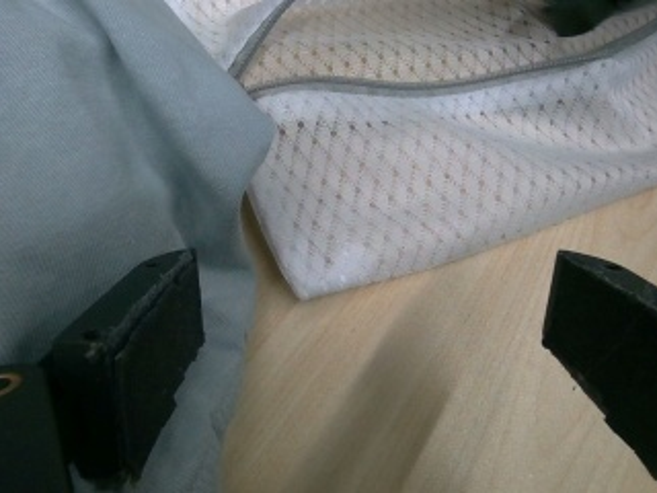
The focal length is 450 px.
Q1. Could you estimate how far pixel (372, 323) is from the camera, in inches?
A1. 5.2 in

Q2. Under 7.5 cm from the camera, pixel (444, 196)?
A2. No

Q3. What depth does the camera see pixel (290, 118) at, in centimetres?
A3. 15.1 cm

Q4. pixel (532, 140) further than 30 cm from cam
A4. No

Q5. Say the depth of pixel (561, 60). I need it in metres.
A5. 0.177 m

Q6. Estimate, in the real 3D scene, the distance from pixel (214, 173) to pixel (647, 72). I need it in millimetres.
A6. 185 mm

